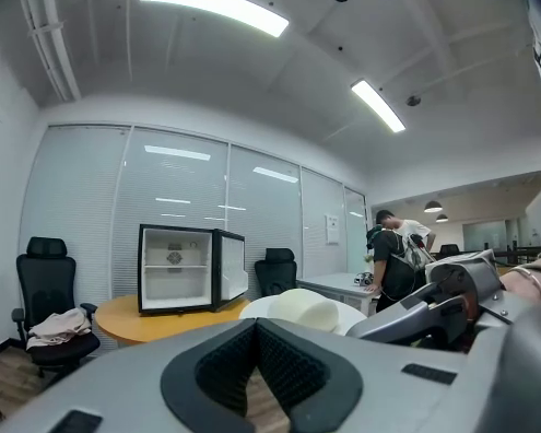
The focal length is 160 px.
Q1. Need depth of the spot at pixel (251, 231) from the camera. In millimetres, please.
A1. 1772 mm.

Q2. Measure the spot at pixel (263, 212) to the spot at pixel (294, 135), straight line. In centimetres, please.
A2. 146.8 cm.

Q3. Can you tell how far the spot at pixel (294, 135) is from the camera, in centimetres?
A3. 253.2 cm.

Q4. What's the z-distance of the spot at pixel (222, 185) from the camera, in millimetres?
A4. 1703 mm.

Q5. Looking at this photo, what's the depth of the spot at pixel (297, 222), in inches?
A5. 85.5 in.

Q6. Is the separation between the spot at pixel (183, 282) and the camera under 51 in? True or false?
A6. True.

